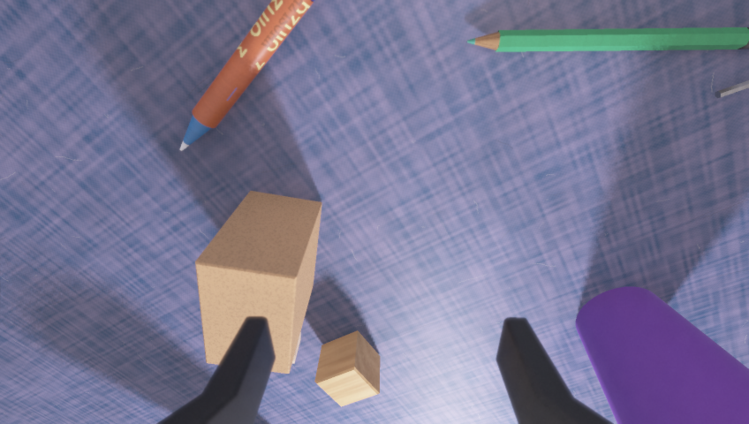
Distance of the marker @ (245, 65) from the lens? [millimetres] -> 173 mm
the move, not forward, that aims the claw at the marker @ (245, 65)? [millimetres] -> Left 70 mm; up 66 mm
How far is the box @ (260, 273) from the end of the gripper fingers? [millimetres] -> 80 mm
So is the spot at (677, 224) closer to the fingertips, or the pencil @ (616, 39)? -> The pencil @ (616, 39)
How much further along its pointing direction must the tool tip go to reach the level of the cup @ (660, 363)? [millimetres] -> 65 mm
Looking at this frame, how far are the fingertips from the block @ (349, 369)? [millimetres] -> 171 mm
